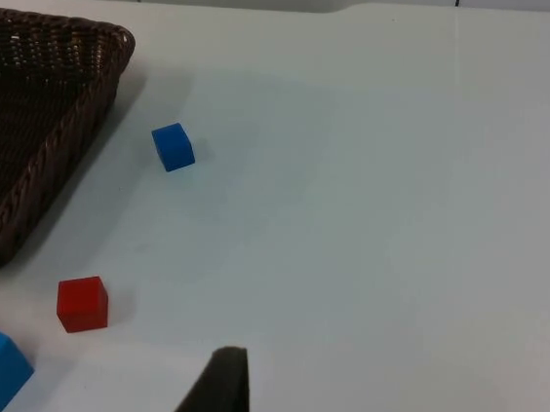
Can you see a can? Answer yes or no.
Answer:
no
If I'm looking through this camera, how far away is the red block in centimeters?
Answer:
42 cm
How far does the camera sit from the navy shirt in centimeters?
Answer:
I can't spot any navy shirt.
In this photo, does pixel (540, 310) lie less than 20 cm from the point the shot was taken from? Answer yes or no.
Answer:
no
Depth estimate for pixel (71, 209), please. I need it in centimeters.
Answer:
52 cm
